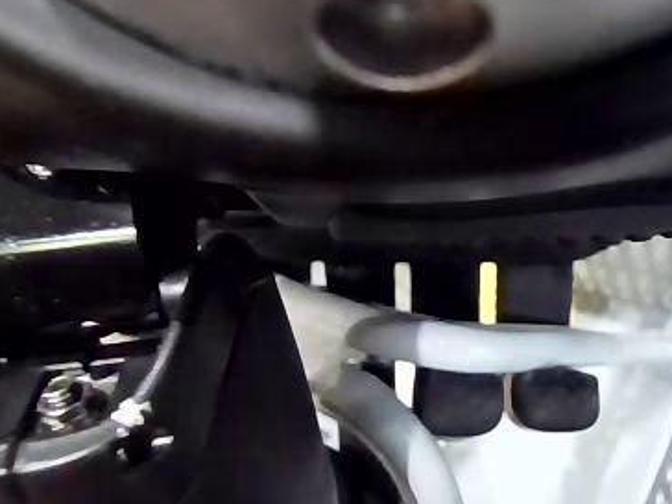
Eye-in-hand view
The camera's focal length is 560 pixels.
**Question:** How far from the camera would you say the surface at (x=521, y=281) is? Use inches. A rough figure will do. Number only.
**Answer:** 4

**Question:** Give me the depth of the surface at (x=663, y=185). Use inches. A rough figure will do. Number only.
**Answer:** 3

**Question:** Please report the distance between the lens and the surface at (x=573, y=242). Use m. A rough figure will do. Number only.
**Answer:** 0.08

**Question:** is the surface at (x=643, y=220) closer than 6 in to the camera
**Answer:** yes

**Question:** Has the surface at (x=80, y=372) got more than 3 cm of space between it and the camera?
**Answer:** yes

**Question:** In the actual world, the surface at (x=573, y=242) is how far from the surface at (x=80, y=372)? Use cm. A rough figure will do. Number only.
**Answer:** 7

